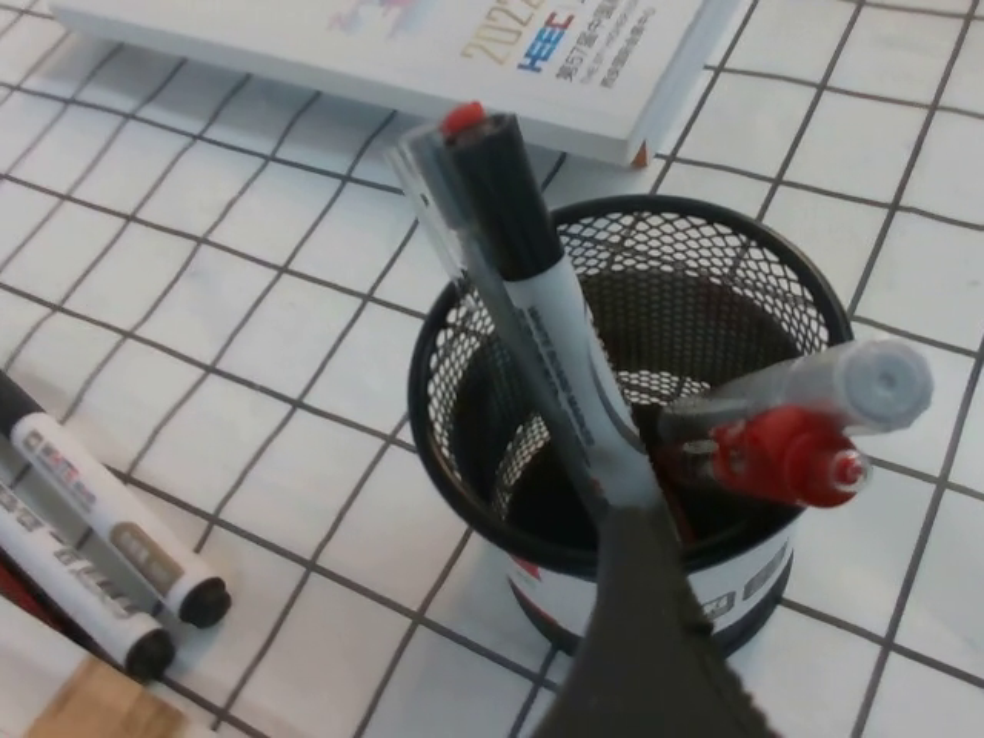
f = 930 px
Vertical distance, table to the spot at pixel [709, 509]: 5.4 cm.
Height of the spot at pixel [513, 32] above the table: 3.0 cm.
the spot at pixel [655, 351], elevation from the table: 3.8 cm.
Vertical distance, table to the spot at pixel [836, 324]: 9.8 cm.
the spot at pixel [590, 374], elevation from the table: 8.8 cm.
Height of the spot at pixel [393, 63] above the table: 2.9 cm.
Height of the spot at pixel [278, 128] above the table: 0.0 cm.
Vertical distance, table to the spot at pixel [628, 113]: 2.9 cm.
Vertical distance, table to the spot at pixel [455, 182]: 12.5 cm.
